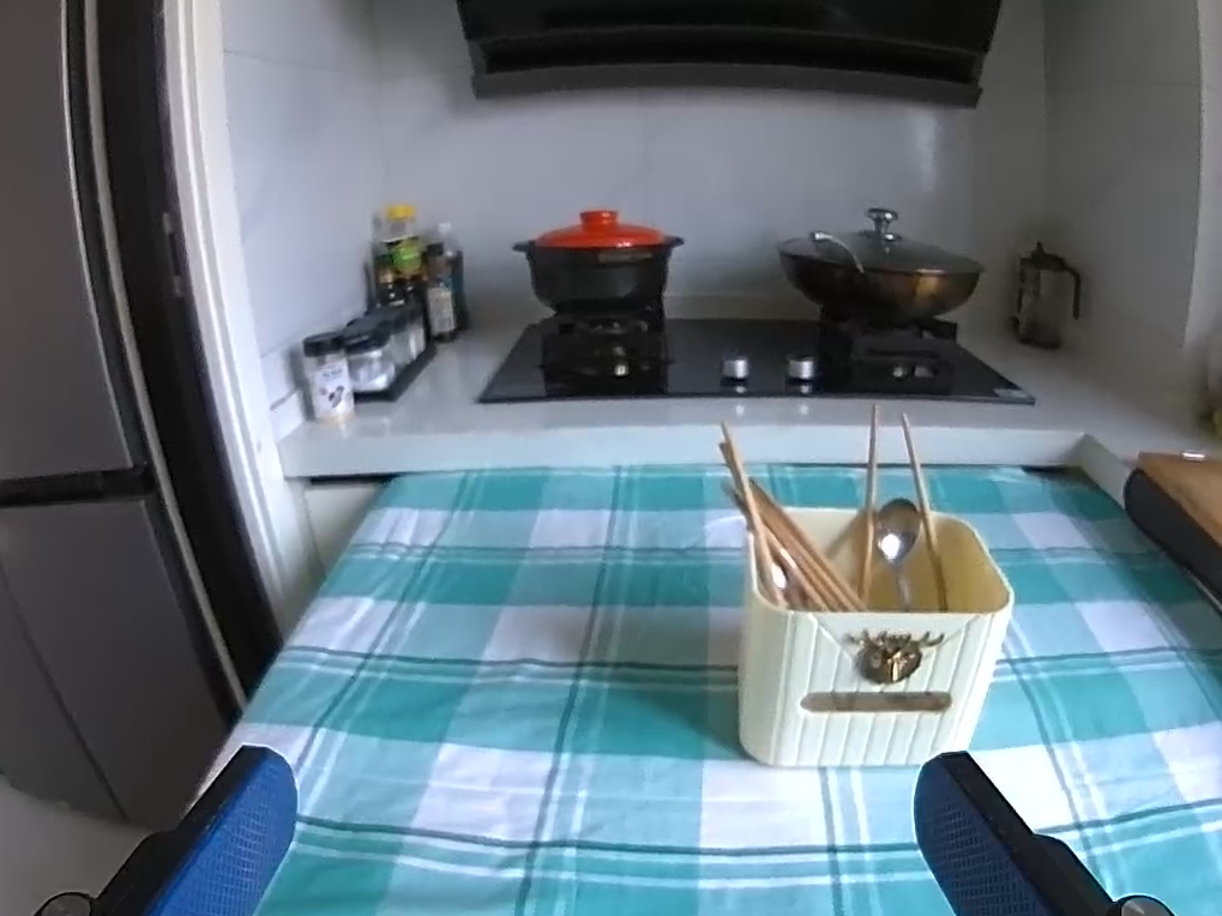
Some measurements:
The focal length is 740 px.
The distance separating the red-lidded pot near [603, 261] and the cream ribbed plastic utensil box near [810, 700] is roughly 739 mm.
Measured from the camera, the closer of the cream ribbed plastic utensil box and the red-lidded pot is the cream ribbed plastic utensil box.
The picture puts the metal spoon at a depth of 490 mm.
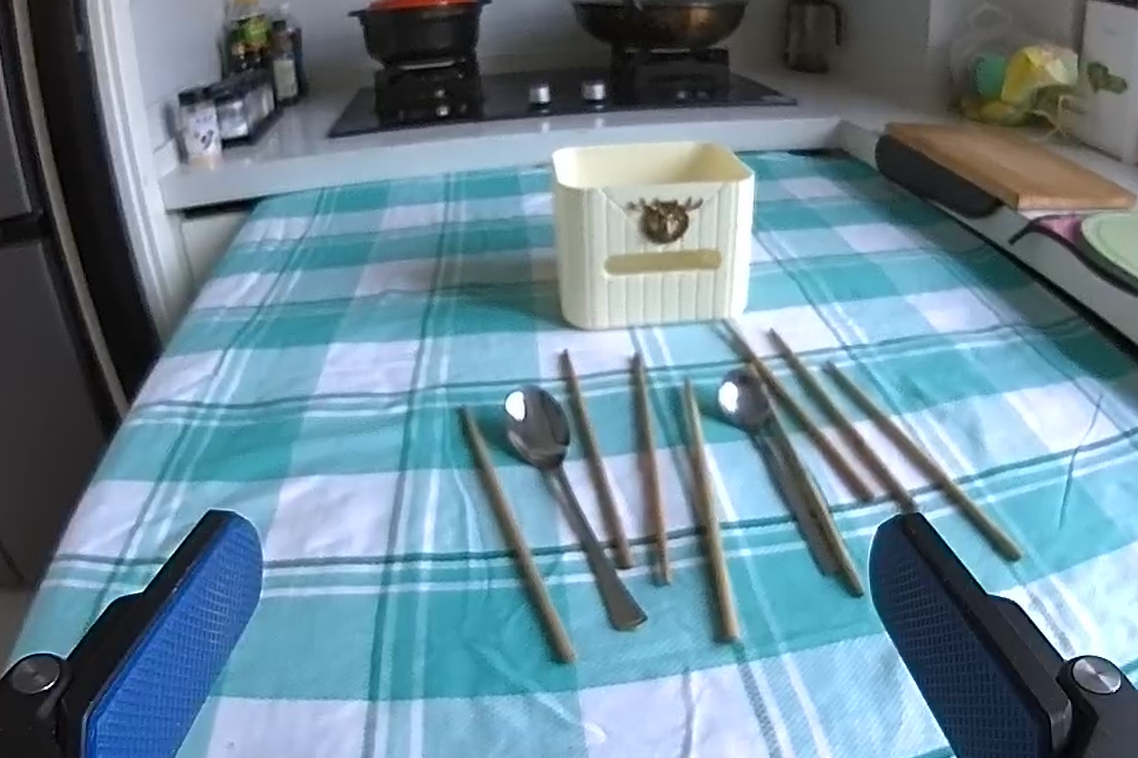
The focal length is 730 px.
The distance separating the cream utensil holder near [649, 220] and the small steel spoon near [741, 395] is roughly 161 mm.
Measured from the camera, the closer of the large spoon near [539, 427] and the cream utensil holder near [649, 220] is the large spoon.
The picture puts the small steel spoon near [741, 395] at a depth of 489 mm.
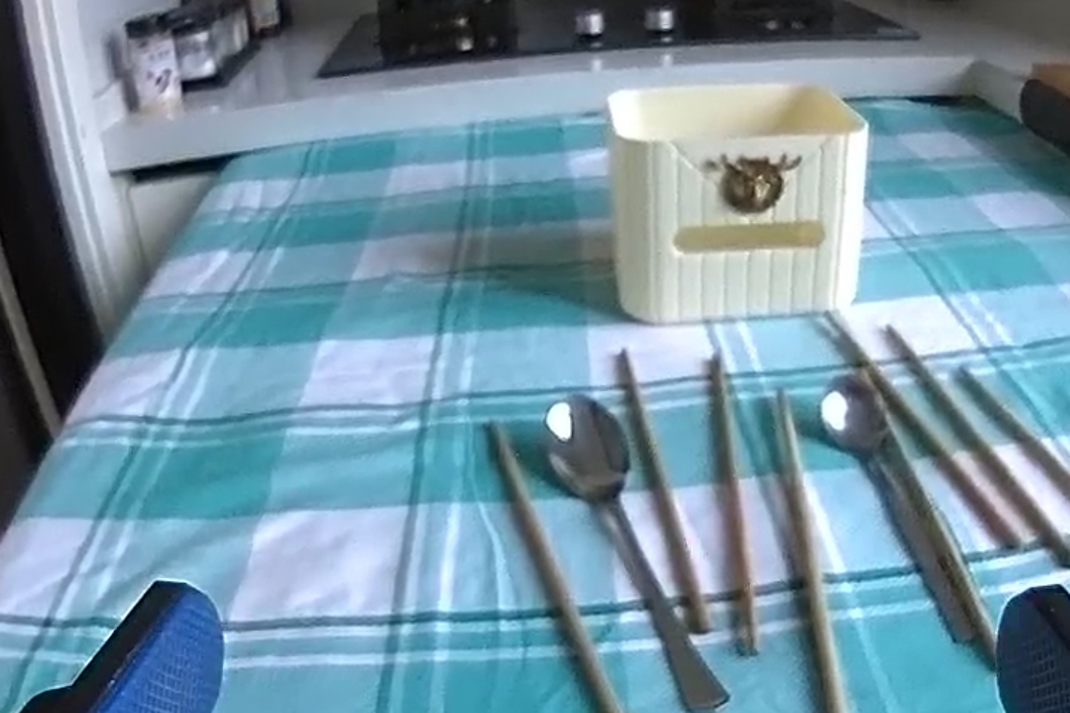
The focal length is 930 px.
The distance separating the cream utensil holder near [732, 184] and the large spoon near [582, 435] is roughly 189 mm.
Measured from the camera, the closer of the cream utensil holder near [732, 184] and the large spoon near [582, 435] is the large spoon.
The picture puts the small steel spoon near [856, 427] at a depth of 479 mm.
